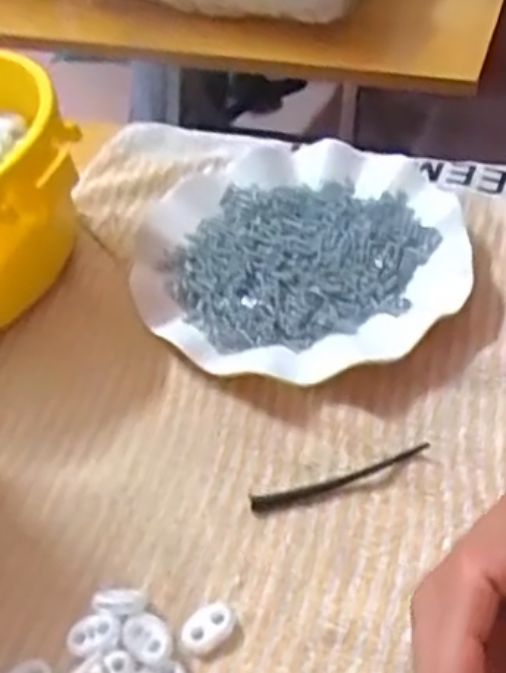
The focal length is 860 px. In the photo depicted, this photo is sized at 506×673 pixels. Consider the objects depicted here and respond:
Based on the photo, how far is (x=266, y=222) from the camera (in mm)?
496

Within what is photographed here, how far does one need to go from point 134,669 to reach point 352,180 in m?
0.306

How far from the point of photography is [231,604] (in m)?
0.370

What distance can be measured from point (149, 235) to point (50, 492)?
16.0cm

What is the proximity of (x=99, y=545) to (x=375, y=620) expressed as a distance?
129 millimetres

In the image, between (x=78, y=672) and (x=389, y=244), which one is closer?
(x=78, y=672)

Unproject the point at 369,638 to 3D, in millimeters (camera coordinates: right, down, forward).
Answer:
(48, 123, 349)

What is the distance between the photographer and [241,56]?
676 mm

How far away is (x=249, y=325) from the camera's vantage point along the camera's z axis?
0.448 meters

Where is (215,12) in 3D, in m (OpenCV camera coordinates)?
(-0.030, -0.266, 0.704)

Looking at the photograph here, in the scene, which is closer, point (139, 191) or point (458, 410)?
point (458, 410)

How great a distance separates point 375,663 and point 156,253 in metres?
0.257

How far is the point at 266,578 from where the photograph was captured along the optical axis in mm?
374

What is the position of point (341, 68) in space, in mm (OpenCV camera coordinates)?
(69, -206, 652)

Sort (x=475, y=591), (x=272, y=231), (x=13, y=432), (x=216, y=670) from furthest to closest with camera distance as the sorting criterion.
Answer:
(x=272, y=231)
(x=13, y=432)
(x=216, y=670)
(x=475, y=591)

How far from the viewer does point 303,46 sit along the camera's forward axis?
66.4cm

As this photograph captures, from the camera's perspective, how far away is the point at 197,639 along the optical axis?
35.4 centimetres

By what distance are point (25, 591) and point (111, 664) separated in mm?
59

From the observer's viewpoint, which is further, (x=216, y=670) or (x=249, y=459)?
(x=249, y=459)

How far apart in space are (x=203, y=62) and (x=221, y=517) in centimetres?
42.8

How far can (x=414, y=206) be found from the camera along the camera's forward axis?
498 mm

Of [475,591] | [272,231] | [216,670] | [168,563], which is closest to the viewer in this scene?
[475,591]

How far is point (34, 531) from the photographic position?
1.323ft
